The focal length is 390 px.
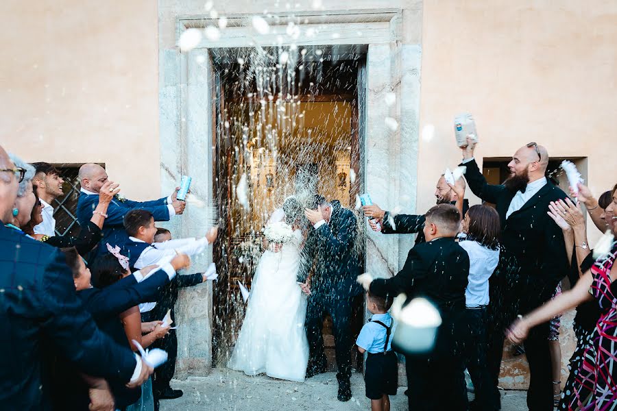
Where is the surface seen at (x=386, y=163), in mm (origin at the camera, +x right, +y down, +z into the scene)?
(837, -450, 4129)

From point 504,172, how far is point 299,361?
3097 mm

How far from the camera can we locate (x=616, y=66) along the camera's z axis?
13.0 feet

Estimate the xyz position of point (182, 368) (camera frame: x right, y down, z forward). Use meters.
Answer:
(-1.40, 1.81, 4.29)

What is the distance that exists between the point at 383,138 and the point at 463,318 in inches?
80.3

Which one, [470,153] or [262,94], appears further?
[262,94]

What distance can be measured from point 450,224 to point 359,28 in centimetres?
246

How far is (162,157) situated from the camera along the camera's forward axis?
4262 millimetres

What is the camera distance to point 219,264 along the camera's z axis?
190 inches

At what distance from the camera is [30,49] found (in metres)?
4.35

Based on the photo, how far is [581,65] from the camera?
13.0 ft

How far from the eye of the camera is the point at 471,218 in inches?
126

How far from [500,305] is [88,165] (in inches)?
162

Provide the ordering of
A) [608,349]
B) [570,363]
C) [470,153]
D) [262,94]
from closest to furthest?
[608,349]
[570,363]
[470,153]
[262,94]

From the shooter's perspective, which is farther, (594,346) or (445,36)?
(445,36)

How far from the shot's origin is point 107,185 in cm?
323

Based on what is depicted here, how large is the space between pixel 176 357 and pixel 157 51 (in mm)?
3343

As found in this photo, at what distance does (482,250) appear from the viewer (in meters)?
3.15

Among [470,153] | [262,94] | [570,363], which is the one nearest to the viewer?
[570,363]

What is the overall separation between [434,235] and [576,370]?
1.16 m

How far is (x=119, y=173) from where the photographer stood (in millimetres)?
4328

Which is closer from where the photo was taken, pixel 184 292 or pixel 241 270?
pixel 184 292

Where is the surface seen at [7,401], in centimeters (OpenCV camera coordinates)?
(-112, 72, 143)
